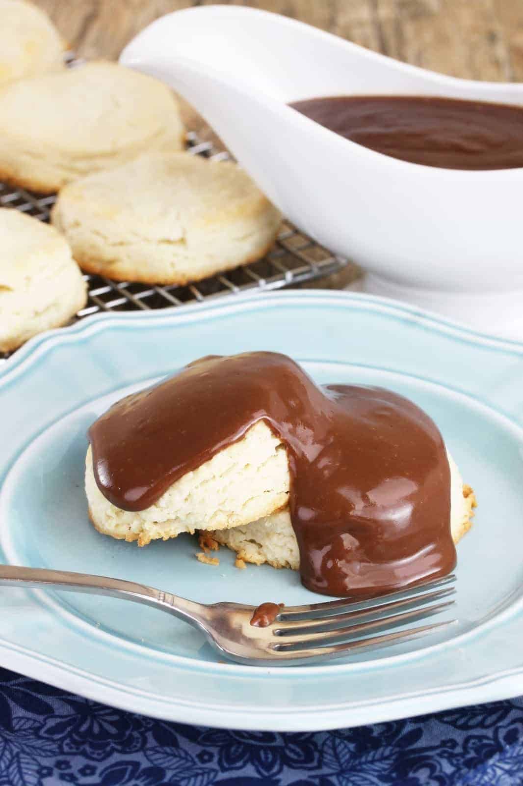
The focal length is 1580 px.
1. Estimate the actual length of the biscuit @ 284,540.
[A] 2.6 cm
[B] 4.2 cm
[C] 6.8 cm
C
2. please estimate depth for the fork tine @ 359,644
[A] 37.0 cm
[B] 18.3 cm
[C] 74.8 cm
A
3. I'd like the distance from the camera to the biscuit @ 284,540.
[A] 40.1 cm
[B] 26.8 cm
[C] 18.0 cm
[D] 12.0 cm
A
